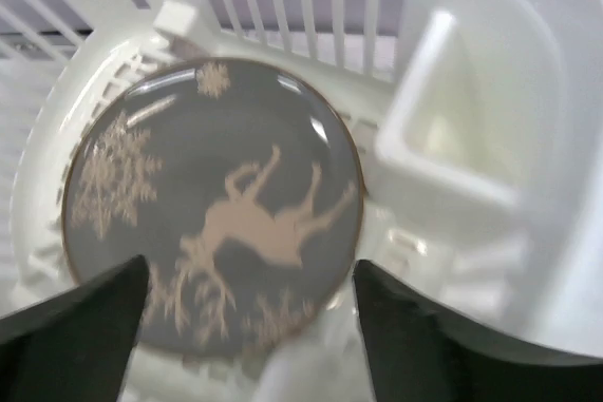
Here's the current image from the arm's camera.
Which way should I jog the tool to line it up with the grey patterned plate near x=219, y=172, left or right?
left

What's the range from the camera to the grey patterned plate in mm?
roughly 297 millimeters

